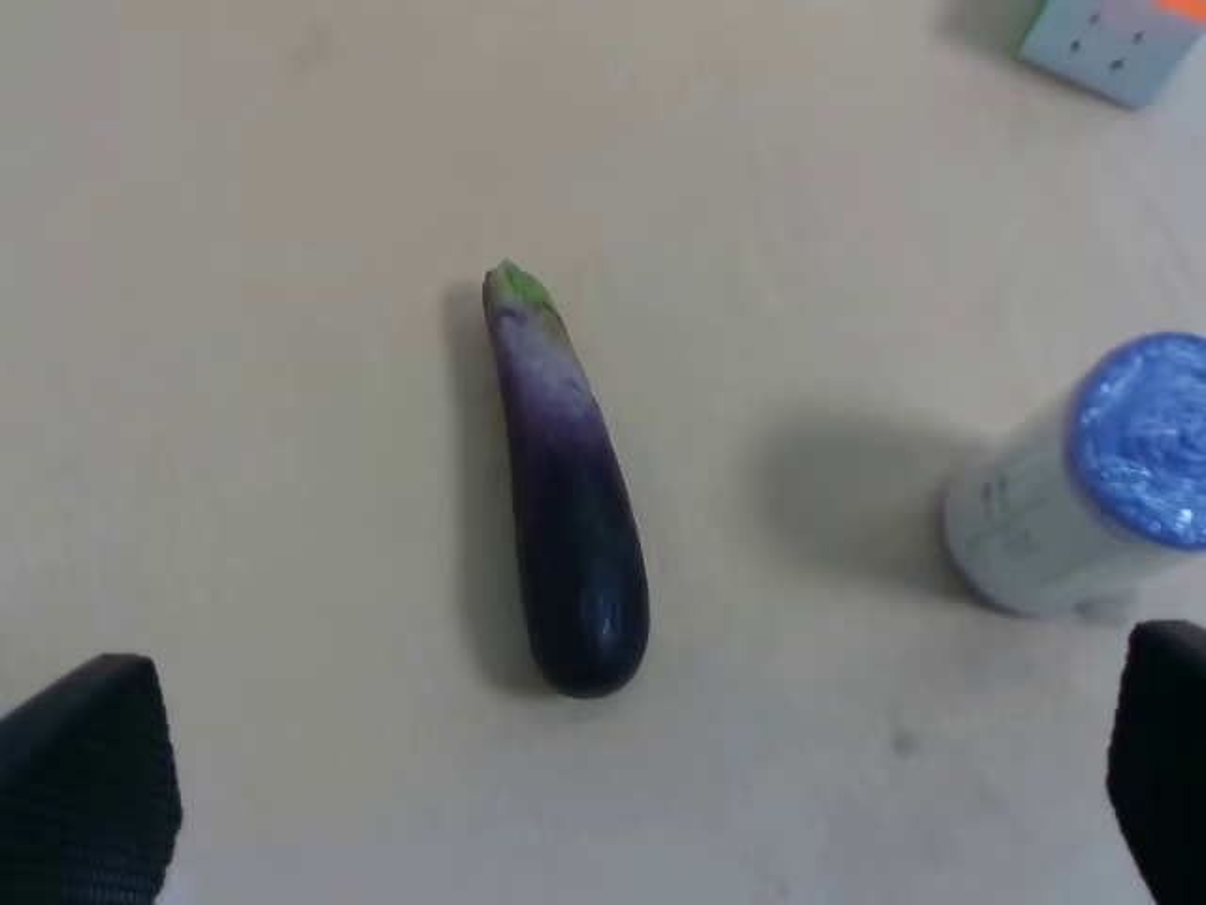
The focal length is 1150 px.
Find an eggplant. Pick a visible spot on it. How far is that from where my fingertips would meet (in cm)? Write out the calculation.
Where the fingertips would meet: pixel (643, 722), depth ~ 12.0 cm
Eggplant: pixel (585, 589), depth ~ 37.0 cm
Forward = object depth - fingertip depth = 37.0 - 12.0 = 25.0 cm
Right of the fingertips ~ -1.1 cm
Down from the fingertips ~ 1.5 cm
Total distance = sqrt(forward**2 + right**2 + down**2) = sqrt(25.0**2 + (-1.1)**2 + 1.5**2) = 25.1 cm
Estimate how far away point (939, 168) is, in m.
0.465
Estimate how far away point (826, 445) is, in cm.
43.1
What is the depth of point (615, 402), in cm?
43.1
